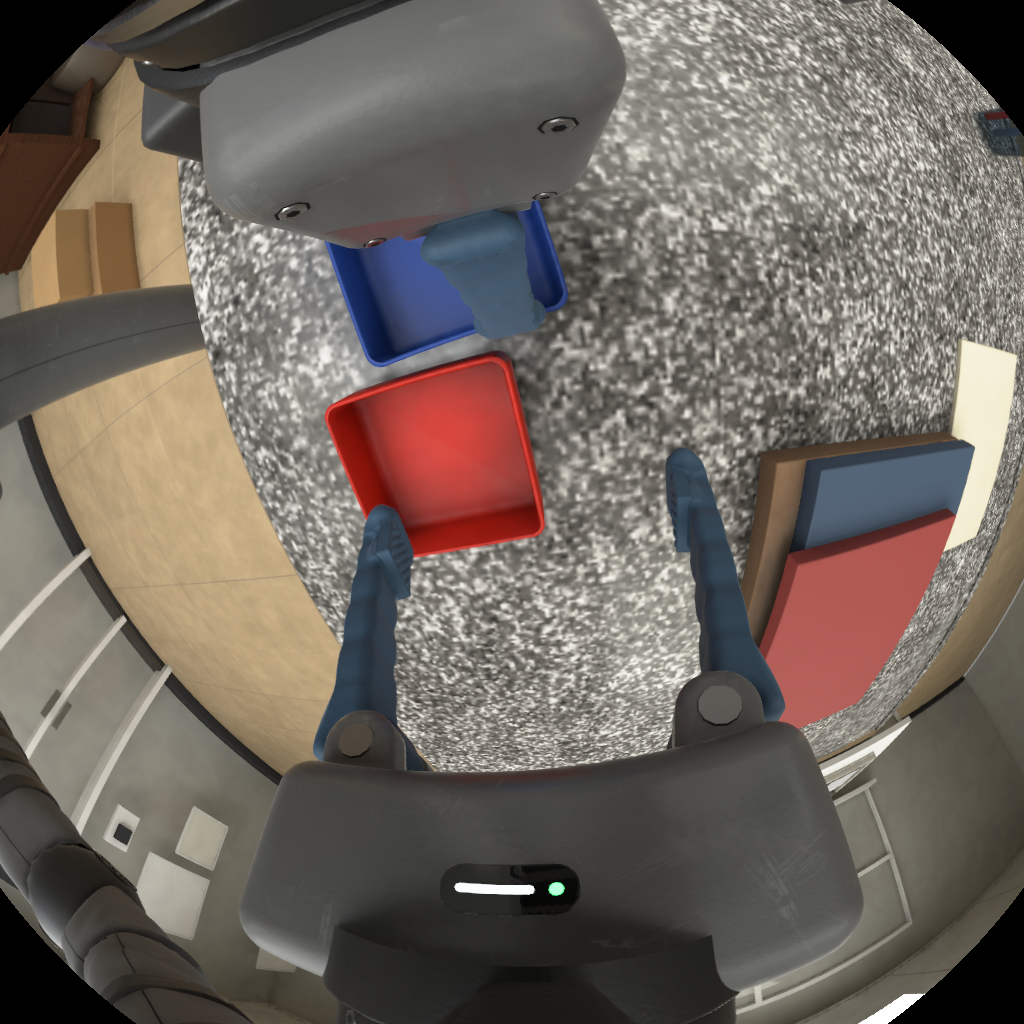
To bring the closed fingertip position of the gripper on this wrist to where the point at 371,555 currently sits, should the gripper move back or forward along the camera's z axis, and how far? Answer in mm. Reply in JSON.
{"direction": "back", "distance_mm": 32}

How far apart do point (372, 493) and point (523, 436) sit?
0.120 metres

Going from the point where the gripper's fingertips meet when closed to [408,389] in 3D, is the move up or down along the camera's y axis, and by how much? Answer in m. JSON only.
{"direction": "up", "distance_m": 0.082}

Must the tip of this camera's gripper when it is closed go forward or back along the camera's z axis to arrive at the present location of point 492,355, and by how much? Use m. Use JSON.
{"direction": "forward", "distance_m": 0.027}

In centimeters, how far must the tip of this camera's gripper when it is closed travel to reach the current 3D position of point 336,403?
13.9

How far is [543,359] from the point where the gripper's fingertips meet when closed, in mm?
117

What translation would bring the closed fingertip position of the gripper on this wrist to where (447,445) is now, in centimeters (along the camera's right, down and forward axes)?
(-5.6, -4.4, 9.2)

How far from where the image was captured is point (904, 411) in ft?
0.745

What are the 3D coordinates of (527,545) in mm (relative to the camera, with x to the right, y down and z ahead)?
(13, 27, 312)

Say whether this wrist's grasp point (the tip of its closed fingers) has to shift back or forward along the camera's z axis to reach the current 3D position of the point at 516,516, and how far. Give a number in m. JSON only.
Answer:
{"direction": "forward", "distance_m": 0.102}

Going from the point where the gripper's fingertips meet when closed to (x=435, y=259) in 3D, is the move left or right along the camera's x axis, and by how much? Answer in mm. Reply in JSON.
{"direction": "left", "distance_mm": 25}

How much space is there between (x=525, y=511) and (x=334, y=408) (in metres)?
0.152

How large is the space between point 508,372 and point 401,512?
0.150 meters

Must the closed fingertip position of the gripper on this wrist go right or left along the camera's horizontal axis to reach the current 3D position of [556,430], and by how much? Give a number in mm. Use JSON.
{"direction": "right", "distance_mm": 22}

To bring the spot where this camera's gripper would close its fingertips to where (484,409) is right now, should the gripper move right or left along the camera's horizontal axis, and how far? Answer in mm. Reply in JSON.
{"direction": "left", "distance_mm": 28}

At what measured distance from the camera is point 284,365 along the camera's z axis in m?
0.241

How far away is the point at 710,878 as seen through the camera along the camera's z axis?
0.090ft

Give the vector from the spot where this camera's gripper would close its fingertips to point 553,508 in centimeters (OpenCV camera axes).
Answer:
(2.3, 0.0, 11.8)

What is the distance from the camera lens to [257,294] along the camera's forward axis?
212 mm

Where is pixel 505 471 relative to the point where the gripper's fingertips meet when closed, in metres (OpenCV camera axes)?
(-0.014, -0.026, 0.101)
